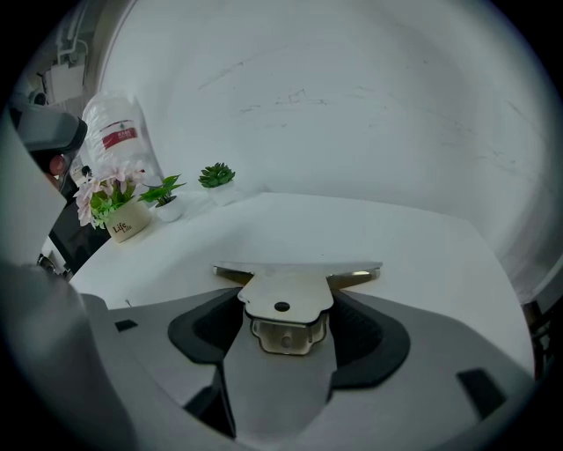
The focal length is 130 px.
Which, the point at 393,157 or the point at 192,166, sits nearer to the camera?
the point at 393,157

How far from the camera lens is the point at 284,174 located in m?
0.313

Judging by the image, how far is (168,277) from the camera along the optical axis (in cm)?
13.4

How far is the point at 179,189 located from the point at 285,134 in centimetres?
54.0

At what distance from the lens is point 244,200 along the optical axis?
0.937 ft

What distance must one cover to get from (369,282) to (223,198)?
282mm

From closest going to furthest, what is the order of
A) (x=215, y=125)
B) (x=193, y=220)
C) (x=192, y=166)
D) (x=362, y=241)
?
(x=362, y=241) → (x=193, y=220) → (x=215, y=125) → (x=192, y=166)

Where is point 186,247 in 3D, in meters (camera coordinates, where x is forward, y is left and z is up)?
(0.177, 0.147, -0.036)

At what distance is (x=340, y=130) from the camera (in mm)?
215

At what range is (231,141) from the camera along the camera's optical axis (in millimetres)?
306

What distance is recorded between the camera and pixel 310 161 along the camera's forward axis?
10.75 inches

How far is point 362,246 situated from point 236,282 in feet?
0.506

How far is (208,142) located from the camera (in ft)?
1.084

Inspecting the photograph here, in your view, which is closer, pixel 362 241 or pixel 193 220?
pixel 362 241

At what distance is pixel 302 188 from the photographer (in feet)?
1.035

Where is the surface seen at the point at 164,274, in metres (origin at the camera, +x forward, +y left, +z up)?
(0.138, 0.159, -0.067)

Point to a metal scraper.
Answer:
(289, 269)

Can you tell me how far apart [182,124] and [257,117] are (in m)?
0.299
